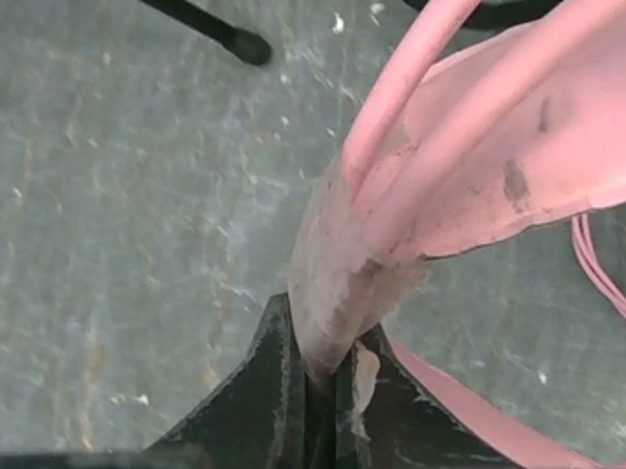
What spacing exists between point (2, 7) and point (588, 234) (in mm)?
462

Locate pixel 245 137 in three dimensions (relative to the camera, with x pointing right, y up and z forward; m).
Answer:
(-0.042, 0.060, 0.470)

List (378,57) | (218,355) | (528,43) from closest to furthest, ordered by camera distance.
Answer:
(528,43) < (378,57) < (218,355)

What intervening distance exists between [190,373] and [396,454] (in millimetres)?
420

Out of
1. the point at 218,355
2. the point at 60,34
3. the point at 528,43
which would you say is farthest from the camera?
the point at 60,34

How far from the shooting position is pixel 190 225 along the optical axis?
0.487 metres

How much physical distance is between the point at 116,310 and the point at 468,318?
0.792ft

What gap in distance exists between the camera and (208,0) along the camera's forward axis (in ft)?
1.600

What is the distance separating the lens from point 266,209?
1.509 ft

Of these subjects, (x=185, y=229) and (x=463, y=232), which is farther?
(x=185, y=229)

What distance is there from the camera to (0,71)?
578 millimetres

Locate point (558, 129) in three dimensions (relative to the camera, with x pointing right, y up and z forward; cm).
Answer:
(3.3, 1.4, 10.2)

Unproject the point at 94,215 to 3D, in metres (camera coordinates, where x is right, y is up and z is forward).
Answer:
(-0.150, 0.014, 0.526)

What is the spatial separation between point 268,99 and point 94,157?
0.143m

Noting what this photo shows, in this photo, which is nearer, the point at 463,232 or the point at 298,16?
the point at 463,232

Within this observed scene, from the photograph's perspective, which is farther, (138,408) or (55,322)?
(55,322)

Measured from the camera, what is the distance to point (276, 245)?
455 mm

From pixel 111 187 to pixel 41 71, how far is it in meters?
0.114

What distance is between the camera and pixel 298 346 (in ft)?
0.371

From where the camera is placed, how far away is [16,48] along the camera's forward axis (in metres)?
0.571

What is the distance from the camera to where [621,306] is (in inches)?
13.98

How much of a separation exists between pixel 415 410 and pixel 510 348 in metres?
0.312

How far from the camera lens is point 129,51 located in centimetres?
51.7
